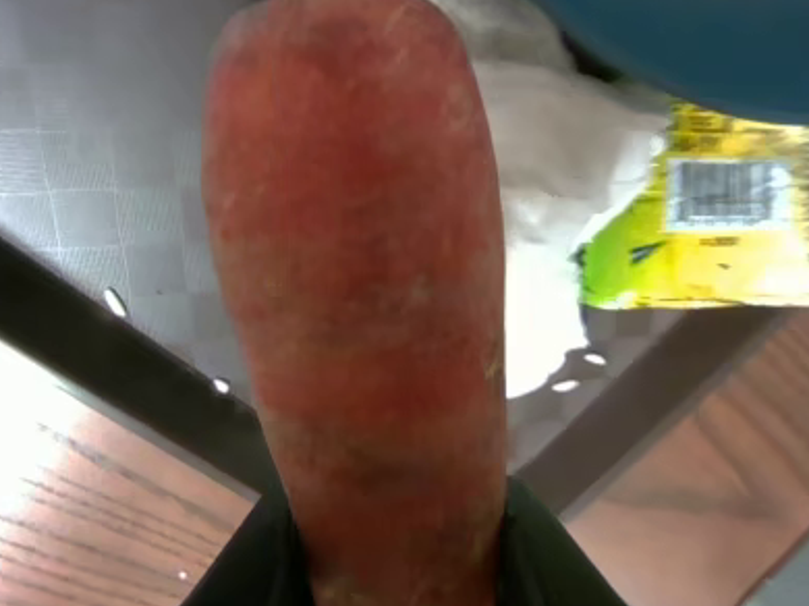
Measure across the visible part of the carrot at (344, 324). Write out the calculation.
Physical span ≈ 2.7 cm
Edges: (240, 335), (500, 310)
Apparent span = √((500 − 240)² + (335 − 310)²) = 261 px
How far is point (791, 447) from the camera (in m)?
0.236
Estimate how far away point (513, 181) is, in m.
0.136
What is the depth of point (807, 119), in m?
0.129
